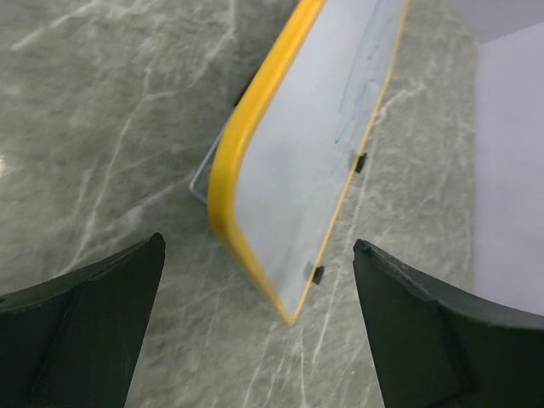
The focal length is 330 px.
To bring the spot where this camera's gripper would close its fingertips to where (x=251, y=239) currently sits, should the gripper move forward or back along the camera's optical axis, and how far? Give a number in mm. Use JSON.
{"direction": "back", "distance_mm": 32}

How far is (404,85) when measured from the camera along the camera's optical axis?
0.523m

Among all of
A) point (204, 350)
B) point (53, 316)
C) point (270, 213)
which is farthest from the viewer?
point (204, 350)

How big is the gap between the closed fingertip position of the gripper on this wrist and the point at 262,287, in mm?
26

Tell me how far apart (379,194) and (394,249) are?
9.1 cm

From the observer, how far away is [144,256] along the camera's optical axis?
12.7cm

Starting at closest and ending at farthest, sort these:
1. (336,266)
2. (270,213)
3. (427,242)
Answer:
(270,213) < (336,266) < (427,242)

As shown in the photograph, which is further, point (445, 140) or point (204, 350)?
point (445, 140)

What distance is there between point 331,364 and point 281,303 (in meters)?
0.223

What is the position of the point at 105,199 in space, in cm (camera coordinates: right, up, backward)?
(-12.0, 0.5, -24.2)

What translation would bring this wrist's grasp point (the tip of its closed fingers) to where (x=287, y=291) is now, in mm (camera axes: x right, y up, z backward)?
(18, -42, -84)

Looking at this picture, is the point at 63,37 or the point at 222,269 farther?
the point at 222,269

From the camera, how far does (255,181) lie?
0.336 ft

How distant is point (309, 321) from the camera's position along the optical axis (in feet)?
1.237

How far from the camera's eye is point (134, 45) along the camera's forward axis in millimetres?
256

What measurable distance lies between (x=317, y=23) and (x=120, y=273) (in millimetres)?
104

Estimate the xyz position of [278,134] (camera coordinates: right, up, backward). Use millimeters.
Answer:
(2, 23, -108)

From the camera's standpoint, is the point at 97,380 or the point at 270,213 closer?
the point at 97,380

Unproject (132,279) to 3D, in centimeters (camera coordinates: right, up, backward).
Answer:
(-4.8, -2.6, -11.6)

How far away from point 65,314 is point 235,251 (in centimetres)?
5.0

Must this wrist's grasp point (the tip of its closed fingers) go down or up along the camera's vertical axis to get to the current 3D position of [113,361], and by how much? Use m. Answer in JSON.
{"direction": "down", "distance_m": 0.031}

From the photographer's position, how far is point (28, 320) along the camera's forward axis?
67 mm

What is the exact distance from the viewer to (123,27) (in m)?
0.251

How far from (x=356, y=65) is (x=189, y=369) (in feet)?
0.882

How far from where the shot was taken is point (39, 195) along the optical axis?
216mm

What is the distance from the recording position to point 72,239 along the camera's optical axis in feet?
0.747

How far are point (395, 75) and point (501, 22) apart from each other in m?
0.396
